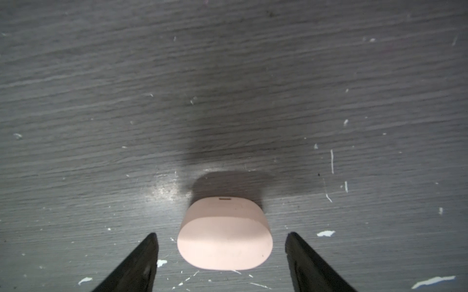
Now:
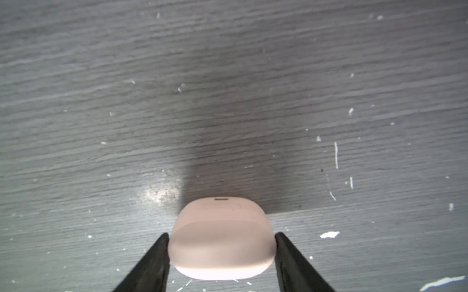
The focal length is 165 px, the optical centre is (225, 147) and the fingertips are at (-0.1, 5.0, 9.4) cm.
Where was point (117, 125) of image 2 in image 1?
[136, 132]
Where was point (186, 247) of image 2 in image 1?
[193, 241]
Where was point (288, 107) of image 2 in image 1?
[289, 118]
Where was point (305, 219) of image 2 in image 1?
[303, 218]
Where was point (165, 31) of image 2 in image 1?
[181, 52]
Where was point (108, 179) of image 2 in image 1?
[127, 179]
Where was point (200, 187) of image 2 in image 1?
[208, 187]
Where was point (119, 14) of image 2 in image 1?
[141, 37]
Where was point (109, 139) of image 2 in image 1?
[129, 144]
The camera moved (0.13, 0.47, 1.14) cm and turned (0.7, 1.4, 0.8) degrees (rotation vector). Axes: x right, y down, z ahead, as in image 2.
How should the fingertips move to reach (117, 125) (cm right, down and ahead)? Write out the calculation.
In image 1: (136, 132)
Lens distortion: small
Without the rotation = (136, 132) rotated by (-0.7, -1.4, -0.8) degrees = (131, 135)
Parallax in x = 131 - 117 = 14 px
Pixels from centre = 131 - 225 = -94 px
Depth = (focal length × move right - pixels from centre × move ahead) / parallax = (165 × 0.13 - (-94) × 1.14) / 14 = (21.45 - (-107.16)) / 14 = 128.61 / 14 = 9.2 cm
Right of the camera = (x - centre x) × depth / focal length = (117 - 225) × 9.2 / 165 = -6.0 cm
Down from the camera = (y - centre y) × depth / focal length = (125 - 147) × 9.2 / 165 = -1.2 cm
Offset = (right, down, depth) - fingertips = (-6.0, -1.2, 9.2) - (-0.1, 5.0, 9.4) = (-5.9, -6.2, -0.2) cm
Would closing now pinch that exact spot? no
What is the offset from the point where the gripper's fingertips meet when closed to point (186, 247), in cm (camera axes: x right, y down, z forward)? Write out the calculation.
In image 1: (193, 241)
Lens distortion: small
Without the rotation = (193, 241) rotated by (-0.7, -1.4, -0.8) degrees = (190, 245)
Parallax in x = 190 - 186 = 4 px, too small to triangulate
Estimated depth ≈ 8.3 cm
Right of the camera ≈ -1.9 cm
Down from the camera ≈ 4.8 cm
Offset = (right, down, depth) - fingertips = (-1.9, 4.8, 8.3) - (-0.1, 5.0, 9.4) = (-1.8, -0.2, -1.1) cm
Would closing now pinch that exact spot? yes
